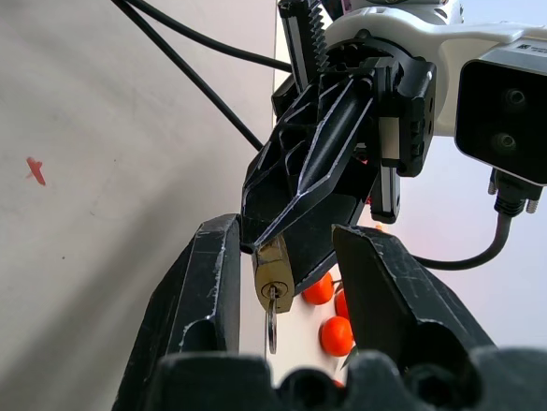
[request] Check whether the point at (160, 106) lies at a greater depth than the point at (402, 278). True or false?
[reply] True
[request] what is distance of the point at (488, 163) to the camera
[reply] 14.4cm
[request] How distant is the point at (397, 136) from the point at (43, 218)?
[reply] 17.5cm
[request] How far is the point at (189, 247) from me, looking through this camera?
[reply] 7.8cm
[request] How far does the camera sit from the point at (43, 218)?
[reply] 18.5cm
